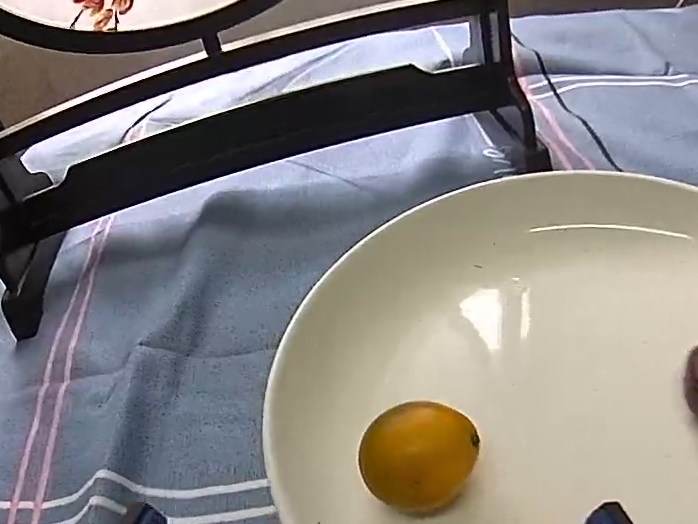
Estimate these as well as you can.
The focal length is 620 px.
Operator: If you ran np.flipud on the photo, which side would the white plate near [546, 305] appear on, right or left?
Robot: right
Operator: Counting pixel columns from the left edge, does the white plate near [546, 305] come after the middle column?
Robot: yes
